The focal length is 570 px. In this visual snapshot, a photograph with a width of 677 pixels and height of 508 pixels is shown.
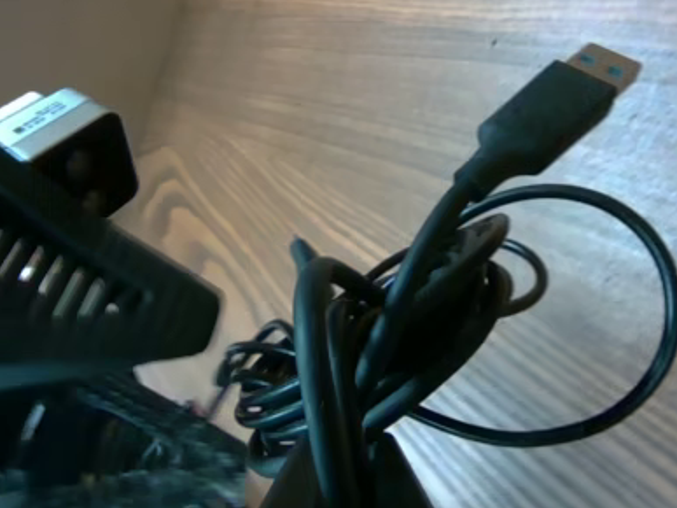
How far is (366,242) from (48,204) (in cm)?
24.3

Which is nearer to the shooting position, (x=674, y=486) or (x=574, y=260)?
(x=674, y=486)

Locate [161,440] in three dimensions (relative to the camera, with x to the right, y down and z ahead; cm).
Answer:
(-5.5, 5.8, 17.9)

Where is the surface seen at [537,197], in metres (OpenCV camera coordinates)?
(0.091, -0.026, 0.255)

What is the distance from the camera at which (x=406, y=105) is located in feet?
1.125

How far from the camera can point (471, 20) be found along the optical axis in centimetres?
31.1

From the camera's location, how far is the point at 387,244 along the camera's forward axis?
0.337m

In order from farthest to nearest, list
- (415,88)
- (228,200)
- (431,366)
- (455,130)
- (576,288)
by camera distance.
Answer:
1. (228,200)
2. (415,88)
3. (455,130)
4. (576,288)
5. (431,366)

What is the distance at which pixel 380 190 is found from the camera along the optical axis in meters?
0.349

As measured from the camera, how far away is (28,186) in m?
0.124

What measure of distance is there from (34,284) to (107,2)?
0.700 m

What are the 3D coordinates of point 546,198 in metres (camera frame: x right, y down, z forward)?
(0.094, -0.025, 0.253)

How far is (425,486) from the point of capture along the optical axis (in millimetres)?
282

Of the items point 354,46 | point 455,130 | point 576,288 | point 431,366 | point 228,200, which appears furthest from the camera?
point 228,200

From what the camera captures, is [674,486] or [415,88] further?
[415,88]

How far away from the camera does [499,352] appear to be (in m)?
0.260

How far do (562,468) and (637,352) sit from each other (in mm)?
56

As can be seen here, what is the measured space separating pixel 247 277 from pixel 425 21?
0.788 ft

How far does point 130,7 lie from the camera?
2.349 ft

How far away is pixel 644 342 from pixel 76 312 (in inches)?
7.60

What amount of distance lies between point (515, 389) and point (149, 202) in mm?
572

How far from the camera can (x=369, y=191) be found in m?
0.357

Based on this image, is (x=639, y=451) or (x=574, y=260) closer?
(x=639, y=451)
